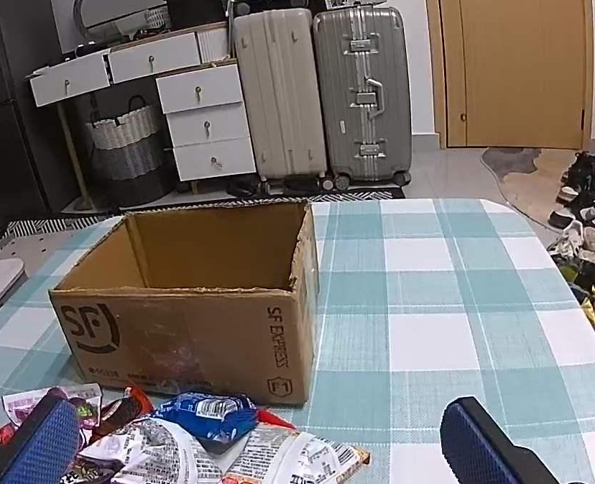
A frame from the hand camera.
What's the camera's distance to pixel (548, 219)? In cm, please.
I'd estimate 172.5 cm.

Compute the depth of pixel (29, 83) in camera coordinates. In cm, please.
Pixel (29, 83) sits about 207.4 cm away.

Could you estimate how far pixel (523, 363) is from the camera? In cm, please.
Approximately 36.9 cm.

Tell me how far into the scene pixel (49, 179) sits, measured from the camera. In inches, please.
91.1 in, roughly.

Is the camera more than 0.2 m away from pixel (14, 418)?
Yes.

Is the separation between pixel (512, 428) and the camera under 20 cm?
No.

